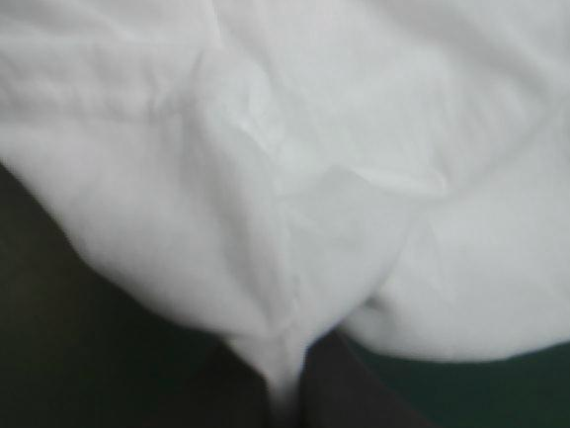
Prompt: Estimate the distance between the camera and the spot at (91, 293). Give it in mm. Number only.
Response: 178

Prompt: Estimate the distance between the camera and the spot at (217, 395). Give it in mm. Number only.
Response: 74

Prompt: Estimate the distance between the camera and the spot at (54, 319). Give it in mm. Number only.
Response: 179

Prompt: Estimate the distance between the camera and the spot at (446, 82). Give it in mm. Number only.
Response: 174

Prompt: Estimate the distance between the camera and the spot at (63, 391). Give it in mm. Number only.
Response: 183

